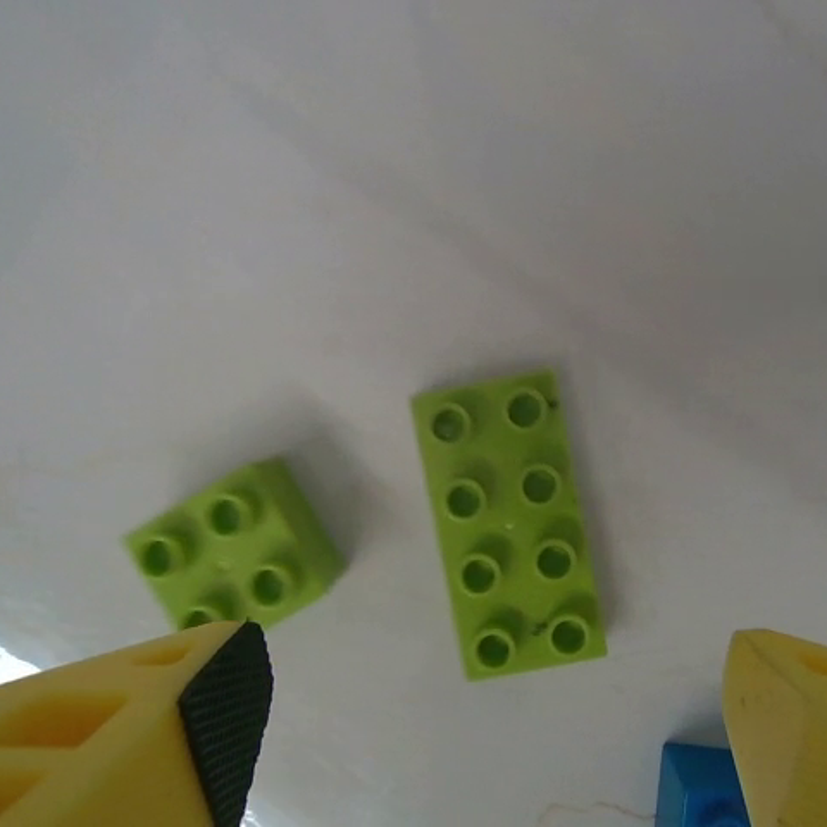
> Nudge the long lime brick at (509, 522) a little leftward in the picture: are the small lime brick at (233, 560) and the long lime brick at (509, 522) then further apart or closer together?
Closer together
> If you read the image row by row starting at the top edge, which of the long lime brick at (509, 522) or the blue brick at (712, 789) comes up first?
The long lime brick
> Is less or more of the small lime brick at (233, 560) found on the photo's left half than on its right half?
More
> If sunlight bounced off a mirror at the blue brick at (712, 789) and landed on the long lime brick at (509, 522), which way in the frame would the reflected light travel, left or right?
Left
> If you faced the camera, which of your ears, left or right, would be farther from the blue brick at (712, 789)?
Right
